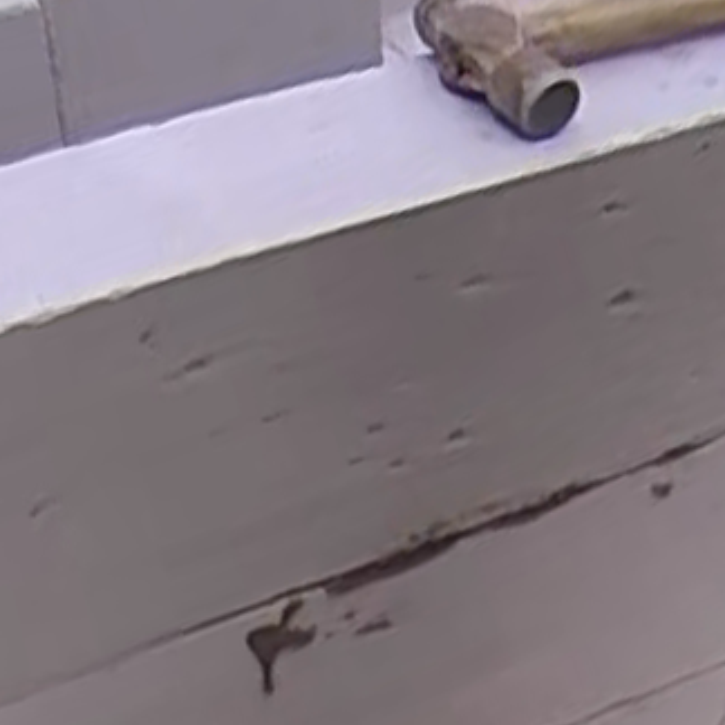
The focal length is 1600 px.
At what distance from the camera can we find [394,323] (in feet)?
2.098

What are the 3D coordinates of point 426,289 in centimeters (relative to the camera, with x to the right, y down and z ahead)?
(2.5, -2.9, 63.6)

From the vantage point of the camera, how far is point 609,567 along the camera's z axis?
0.832m

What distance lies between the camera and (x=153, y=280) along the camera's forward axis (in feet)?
1.862

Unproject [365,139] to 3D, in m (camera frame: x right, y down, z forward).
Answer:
(0.001, -0.089, 0.637)

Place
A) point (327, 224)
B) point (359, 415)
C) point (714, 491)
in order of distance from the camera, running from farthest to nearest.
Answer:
point (714, 491) → point (359, 415) → point (327, 224)

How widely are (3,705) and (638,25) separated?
1.297ft

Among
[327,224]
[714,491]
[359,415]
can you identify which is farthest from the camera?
[714,491]

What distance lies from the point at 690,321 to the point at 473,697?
246mm

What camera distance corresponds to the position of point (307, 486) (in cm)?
67.9

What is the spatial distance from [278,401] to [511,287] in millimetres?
108

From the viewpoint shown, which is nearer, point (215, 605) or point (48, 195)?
point (48, 195)

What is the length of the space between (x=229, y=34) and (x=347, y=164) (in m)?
0.242

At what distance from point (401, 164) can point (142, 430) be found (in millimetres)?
144

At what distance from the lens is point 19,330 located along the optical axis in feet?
1.803

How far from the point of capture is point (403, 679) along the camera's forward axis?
810 millimetres

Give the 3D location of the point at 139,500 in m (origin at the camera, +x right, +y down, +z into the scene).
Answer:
(-0.089, 0.055, 0.635)

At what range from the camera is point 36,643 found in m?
0.657

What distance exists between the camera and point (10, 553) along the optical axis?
618 millimetres

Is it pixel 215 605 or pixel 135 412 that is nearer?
pixel 135 412

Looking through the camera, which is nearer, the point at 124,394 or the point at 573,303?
the point at 124,394

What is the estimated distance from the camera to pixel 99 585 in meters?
0.654

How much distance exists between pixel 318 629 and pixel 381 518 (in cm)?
6.8
